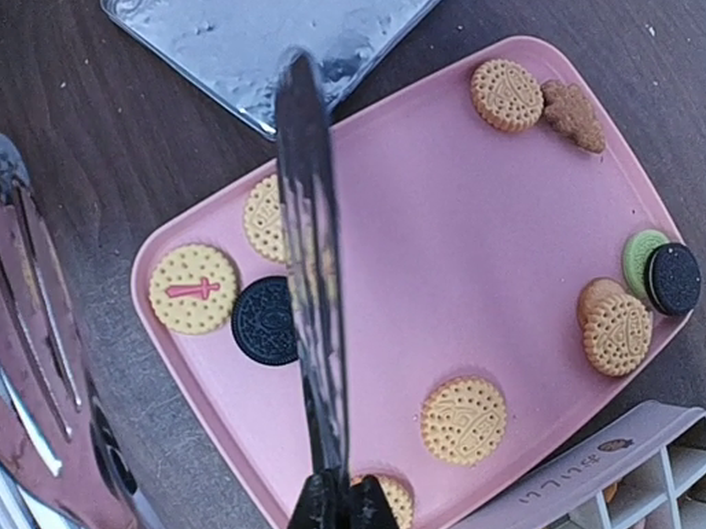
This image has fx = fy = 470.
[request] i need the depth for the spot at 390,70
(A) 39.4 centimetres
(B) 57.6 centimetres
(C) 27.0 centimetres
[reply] (C) 27.0 centimetres
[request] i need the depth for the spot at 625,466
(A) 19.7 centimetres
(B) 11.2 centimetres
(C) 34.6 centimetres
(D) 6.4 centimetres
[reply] (A) 19.7 centimetres
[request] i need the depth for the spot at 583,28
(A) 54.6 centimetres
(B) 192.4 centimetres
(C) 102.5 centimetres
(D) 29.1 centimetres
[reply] (D) 29.1 centimetres
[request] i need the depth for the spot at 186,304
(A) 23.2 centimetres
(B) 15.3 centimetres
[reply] (A) 23.2 centimetres
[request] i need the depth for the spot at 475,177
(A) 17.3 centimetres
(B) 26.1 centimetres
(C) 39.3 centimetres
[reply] (B) 26.1 centimetres
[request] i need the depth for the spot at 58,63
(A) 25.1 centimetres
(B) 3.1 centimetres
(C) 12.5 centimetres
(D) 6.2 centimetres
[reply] (A) 25.1 centimetres
